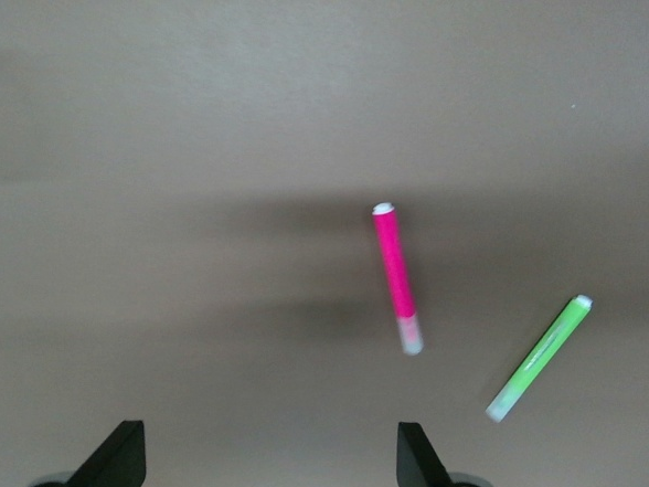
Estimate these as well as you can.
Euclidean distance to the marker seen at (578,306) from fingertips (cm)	31.3
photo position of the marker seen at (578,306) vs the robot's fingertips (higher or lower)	higher
